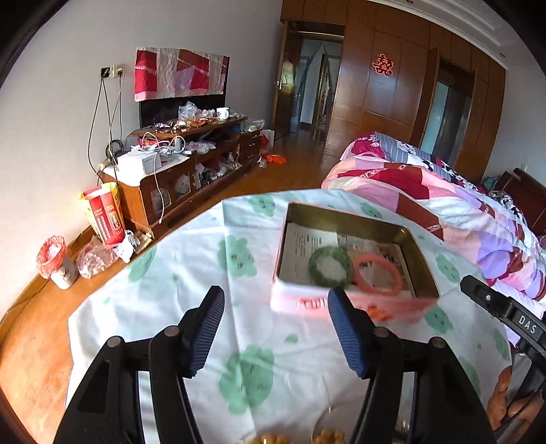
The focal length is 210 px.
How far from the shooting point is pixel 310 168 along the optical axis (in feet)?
7.74

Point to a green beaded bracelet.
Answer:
(330, 266)

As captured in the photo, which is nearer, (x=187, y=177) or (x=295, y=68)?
(x=187, y=177)

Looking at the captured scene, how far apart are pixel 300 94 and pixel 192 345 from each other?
435.2 cm

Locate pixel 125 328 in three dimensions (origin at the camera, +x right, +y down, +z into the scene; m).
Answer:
(-0.146, 0.091, 0.151)

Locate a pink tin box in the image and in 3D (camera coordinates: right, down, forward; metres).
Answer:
(315,303), at (0.039, 0.065, 0.194)

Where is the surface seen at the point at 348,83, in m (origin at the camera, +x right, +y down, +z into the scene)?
(1.033, -2.129, 2.248)

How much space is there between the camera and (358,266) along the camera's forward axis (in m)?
0.27

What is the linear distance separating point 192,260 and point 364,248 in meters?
0.25

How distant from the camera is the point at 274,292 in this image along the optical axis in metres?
0.20

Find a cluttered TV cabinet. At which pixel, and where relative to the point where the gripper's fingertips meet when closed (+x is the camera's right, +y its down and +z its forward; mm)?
(180, 160), offset (-520, -446, 890)

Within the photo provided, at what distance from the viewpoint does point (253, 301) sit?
217 millimetres

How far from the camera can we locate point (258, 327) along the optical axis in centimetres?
19.3

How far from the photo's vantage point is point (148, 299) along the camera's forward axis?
0.606 ft

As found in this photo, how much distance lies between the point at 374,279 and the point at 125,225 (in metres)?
1.38

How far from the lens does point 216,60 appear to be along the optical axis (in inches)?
48.09

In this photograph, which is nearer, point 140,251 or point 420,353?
point 420,353

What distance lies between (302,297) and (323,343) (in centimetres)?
5.3

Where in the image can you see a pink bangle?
[378,276]

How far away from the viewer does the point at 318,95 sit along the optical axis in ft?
10.85

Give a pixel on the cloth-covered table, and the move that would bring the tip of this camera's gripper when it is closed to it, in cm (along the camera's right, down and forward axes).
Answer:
(171, 290), offset (-11.1, 2.4, 7.0)
